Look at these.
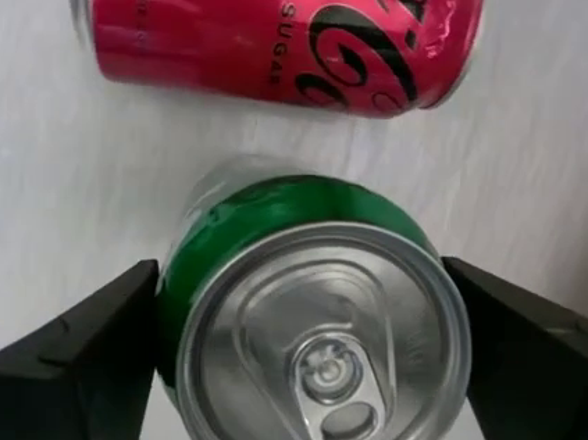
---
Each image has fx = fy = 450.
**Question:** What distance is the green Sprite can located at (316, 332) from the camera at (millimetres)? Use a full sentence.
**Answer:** The green Sprite can located at (316, 332) appears at a camera distance of 80 millimetres.

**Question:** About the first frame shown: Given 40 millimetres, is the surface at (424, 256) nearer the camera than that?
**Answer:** no

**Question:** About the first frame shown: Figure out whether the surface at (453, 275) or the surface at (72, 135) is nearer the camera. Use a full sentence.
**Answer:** In the comparison between the surface at (72, 135) and the surface at (453, 275), the closer to the camera is the surface at (453, 275).

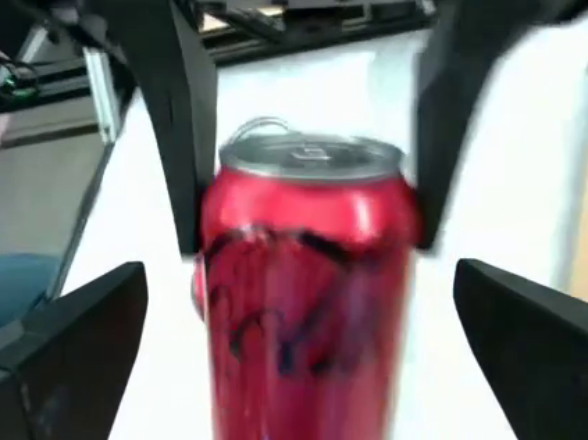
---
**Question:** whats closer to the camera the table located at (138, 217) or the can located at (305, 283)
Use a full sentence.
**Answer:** Of the table located at (138, 217) and the can located at (305, 283), nearest the camera position is the can.

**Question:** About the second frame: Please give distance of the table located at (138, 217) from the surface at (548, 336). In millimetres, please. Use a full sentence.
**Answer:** The Euclidean distance from the table located at (138, 217) to the surface at (548, 336) measures 464 millimetres.

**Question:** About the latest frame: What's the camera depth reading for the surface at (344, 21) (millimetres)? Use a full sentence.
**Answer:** The estimated depth of the surface at (344, 21) from the camera is 561 millimetres.

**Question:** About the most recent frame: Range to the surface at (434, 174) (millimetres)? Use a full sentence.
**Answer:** The z-distance from the camera to the surface at (434, 174) is 136 millimetres.

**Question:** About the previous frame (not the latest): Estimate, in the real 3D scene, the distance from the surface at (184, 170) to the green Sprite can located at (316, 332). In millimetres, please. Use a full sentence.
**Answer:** Measured in 3D, the distance from the surface at (184, 170) to the green Sprite can located at (316, 332) is 127 millimetres.

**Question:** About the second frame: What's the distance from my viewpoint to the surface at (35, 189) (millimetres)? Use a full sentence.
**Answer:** Along the camera's viewing axis, the surface at (35, 189) is 1903 millimetres out.

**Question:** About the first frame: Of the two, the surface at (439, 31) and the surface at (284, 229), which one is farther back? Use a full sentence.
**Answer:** Of the surface at (439, 31) and the surface at (284, 229), the one with the larger depth is the surface at (439, 31).

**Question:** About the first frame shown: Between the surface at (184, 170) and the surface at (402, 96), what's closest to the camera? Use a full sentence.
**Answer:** Comparing the surface at (184, 170) with the surface at (402, 96), the nearer to the camera is the surface at (402, 96).

